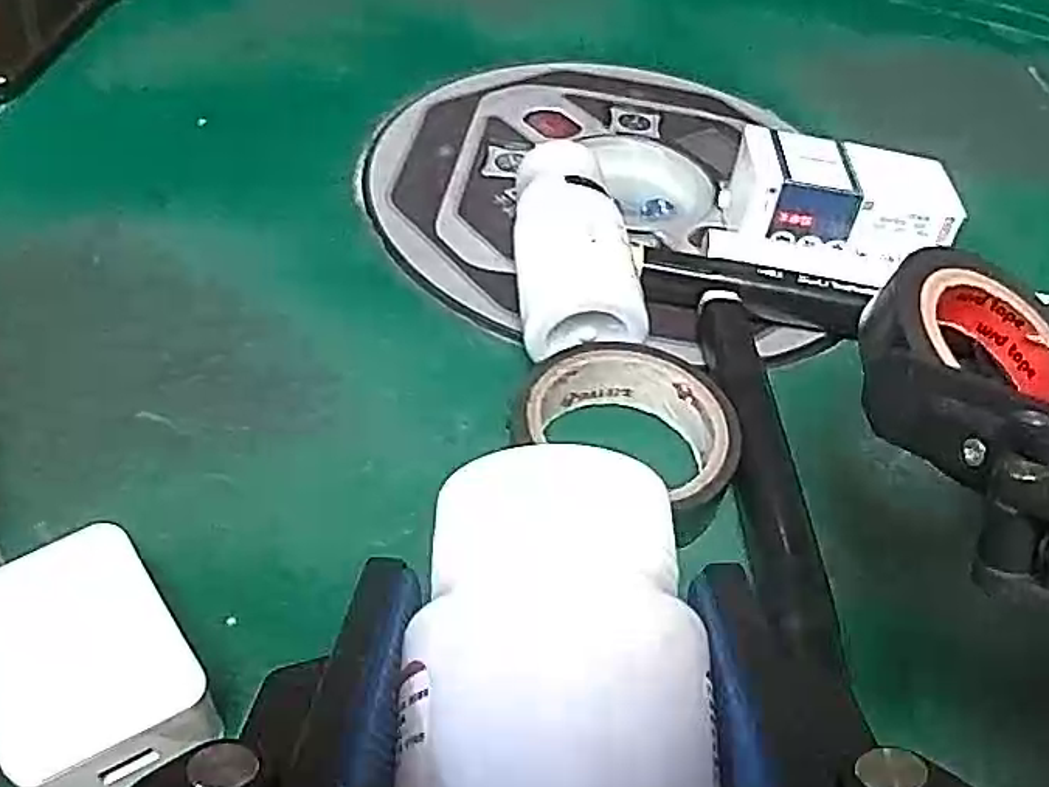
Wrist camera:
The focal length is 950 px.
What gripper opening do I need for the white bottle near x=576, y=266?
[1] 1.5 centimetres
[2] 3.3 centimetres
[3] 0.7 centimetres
2

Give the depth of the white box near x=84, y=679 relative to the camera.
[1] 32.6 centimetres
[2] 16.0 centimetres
2

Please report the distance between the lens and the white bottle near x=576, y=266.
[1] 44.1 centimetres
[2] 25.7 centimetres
2

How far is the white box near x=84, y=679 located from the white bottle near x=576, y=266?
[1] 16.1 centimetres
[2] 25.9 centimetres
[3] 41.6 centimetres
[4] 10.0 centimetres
1

